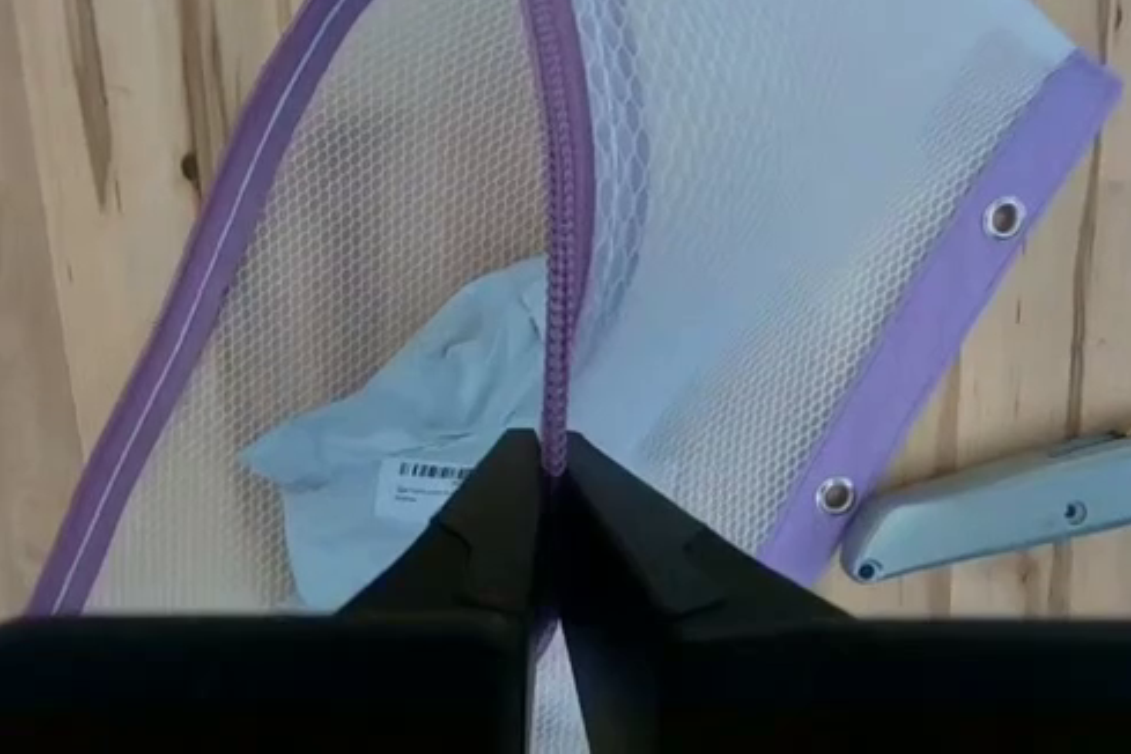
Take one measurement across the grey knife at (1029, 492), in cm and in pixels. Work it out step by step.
Physical span ≈ 3.1 cm
Edge pixels: (1020, 451), (1041, 543)
Span in the image = √((1041 - 1020)² + (543 - 451)²) = 94 px
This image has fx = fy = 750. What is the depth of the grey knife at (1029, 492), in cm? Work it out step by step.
Depth = focal length · physical span / span in the image = 750 · 3.1 / 94 = 24.7 cm
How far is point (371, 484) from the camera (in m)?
0.253
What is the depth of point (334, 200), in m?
0.245
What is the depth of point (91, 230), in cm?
24.6
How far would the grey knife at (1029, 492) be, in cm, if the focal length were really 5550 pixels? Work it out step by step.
Depth = focal length · physical span / span in the image = 5550 · 3.1 / 94 = 183.0 cm
